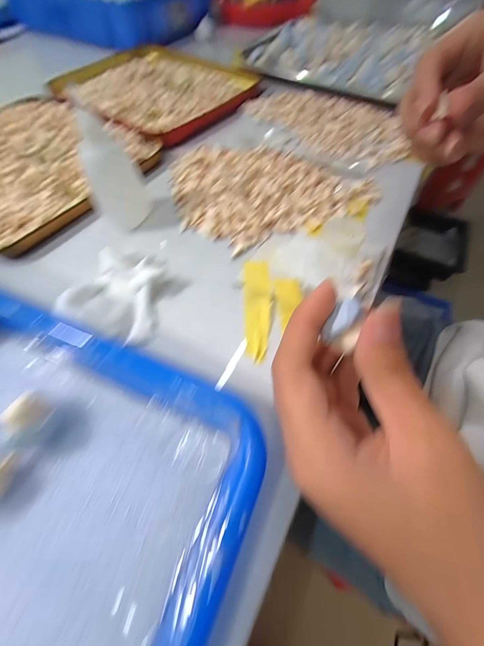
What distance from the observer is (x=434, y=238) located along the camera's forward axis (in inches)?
43.73

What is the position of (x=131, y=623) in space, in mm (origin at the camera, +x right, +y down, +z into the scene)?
(-45, 122, 104)

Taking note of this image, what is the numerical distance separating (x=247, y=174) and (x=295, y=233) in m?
0.09

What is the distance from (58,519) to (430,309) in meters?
1.25

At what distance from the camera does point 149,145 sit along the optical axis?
0.28 m

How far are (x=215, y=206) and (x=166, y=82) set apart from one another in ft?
1.06

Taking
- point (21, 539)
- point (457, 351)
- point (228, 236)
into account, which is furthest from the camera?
point (457, 351)

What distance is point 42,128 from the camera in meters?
0.30

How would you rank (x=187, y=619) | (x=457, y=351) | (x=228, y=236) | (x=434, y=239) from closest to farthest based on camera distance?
(x=187, y=619) → (x=228, y=236) → (x=457, y=351) → (x=434, y=239)

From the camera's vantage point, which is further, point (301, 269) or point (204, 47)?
point (204, 47)

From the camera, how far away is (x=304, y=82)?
0.34 metres

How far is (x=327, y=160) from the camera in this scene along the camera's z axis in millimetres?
277

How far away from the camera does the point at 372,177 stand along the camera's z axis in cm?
25.9

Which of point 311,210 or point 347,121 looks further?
point 347,121

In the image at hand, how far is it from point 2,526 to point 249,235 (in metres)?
0.23

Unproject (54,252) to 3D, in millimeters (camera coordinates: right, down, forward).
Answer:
(-156, -59, 214)

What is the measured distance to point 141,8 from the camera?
1.615 ft

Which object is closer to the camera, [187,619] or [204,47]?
[187,619]

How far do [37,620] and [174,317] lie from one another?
15.4 cm

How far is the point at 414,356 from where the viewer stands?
321 mm

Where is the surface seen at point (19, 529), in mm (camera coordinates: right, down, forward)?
(-104, 96, 120)

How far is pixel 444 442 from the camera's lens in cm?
8.7

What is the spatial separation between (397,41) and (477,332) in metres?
0.43
